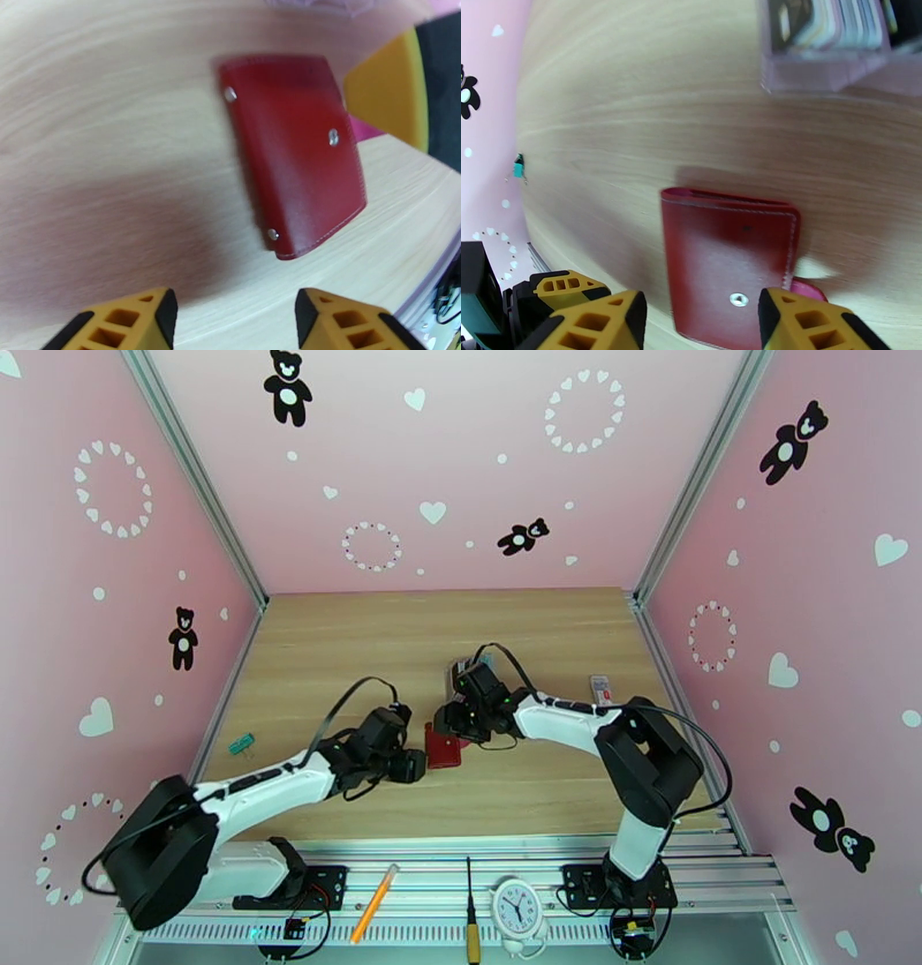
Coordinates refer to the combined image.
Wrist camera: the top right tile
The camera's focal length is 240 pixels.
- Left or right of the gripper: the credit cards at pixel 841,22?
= right
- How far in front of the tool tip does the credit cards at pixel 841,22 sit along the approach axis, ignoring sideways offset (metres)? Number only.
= 0.039
